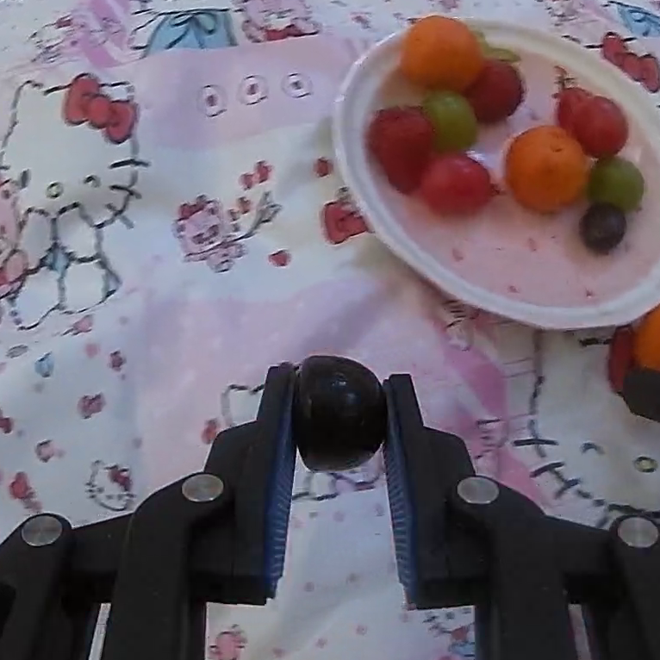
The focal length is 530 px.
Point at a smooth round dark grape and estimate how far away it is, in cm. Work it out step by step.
Pixel: (340, 407)
Edges: (293, 413), (385, 413)
Span in the image = 385 − 293 = 92 px
True span ≈ 1.9 cm
Distance from the camera = focal length × true span / span in the image = 530 × 1.9 / 92 = 10.9 cm
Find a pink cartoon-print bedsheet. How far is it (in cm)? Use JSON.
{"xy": [91, 208], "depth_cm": 22.6}
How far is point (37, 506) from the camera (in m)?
0.151
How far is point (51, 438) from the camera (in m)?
0.161
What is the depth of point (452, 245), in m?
0.239
